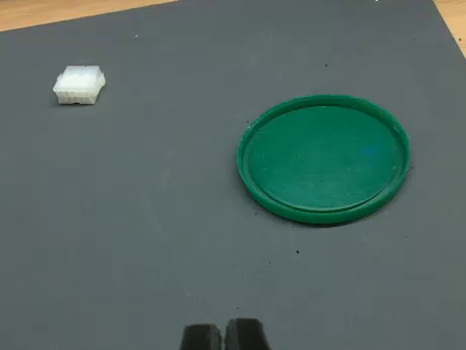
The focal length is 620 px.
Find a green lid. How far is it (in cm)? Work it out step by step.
Location: (323, 158)
Endpoints: (238, 159), (410, 159)
Span in the image = 410 - 238 = 172 px
Physical span ≈ 8.4 cm
Distance from the camera = focal length * physical span / span in the image = 620 * 8.4 / 172 = 30.3 cm
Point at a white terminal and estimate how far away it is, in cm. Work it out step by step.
Location: (79, 85)
Endpoints: (55, 84), (104, 84)
Span in the image = 104 - 55 = 49 px
Physical span ≈ 3.1 cm
Distance from the camera = focal length * physical span / span in the image = 620 * 3.1 / 49 = 39.2 cm
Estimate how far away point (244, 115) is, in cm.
35.3
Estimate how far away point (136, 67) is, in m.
0.403
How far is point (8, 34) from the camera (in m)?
0.460
